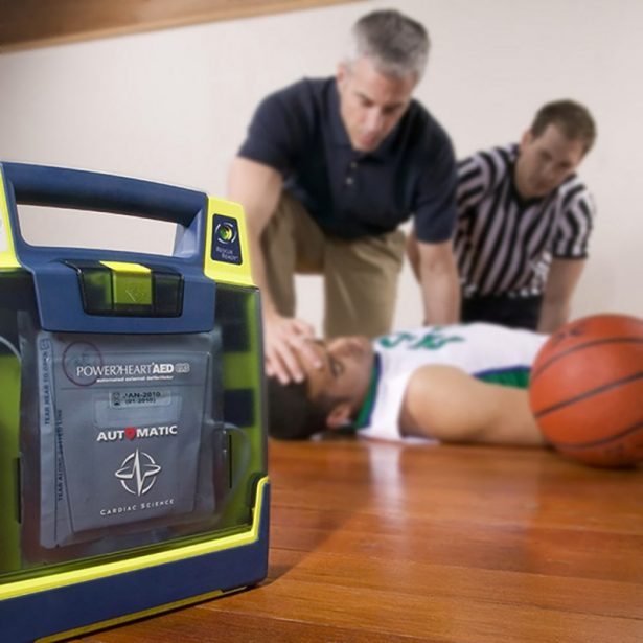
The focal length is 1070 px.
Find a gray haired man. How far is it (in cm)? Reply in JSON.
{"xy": [347, 192], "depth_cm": 233.4}
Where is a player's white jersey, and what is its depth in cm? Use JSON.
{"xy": [448, 350], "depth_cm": 203.6}
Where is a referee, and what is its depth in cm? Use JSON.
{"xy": [526, 222], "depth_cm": 235.5}
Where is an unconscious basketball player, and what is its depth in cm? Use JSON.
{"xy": [415, 388], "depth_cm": 194.9}
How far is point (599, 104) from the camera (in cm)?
227.0
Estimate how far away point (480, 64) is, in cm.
230.9
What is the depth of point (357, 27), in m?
2.32
